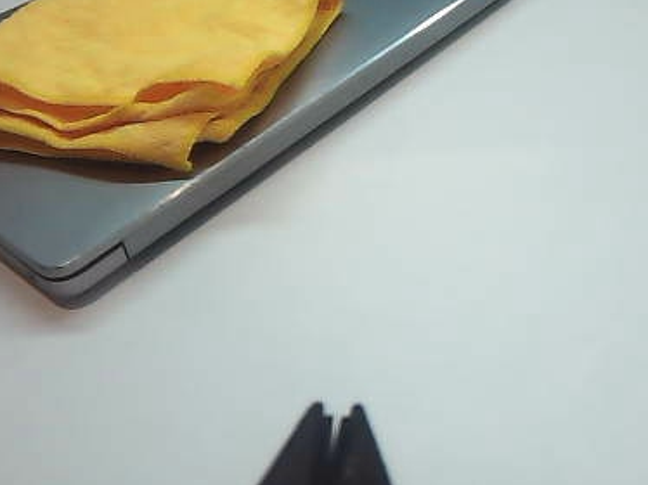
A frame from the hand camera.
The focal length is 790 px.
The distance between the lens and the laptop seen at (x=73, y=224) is 29.6 centimeters.
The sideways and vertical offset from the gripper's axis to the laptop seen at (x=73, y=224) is 12.1 centimeters left and 10.3 centimeters down.
